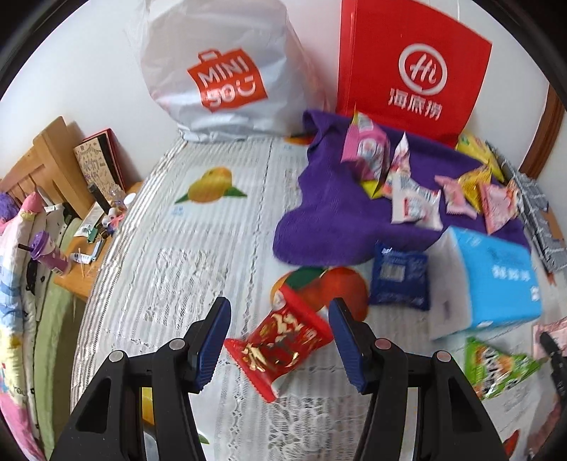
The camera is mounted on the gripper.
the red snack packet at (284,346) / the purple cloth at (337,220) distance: 10.3 centimetres
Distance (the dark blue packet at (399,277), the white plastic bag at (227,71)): 30.1 centimetres
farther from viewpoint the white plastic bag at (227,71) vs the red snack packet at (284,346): the white plastic bag
